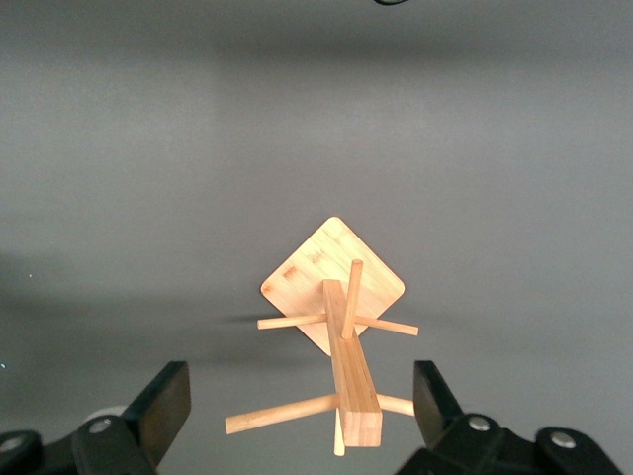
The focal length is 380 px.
Between the spot at pixel (x=51, y=458) and the spot at pixel (x=384, y=111), what's closest to the camera?
(A) the spot at pixel (x=384, y=111)
(B) the spot at pixel (x=51, y=458)
B
Need depth of the spot at pixel (x=447, y=117) from the camera.
(A) 0.924 m
(B) 1.547 m
(C) 0.552 m
(D) 0.330 m
C
Straight-line distance, the spot at pixel (x=447, y=117) to the spot at pixel (x=384, y=111)?
(A) 0.058 m
(B) 0.022 m
(C) 0.093 m
(D) 0.036 m
C
farther from camera: the spot at pixel (x=412, y=29) than the spot at pixel (x=190, y=431)?
(A) No
(B) Yes
A
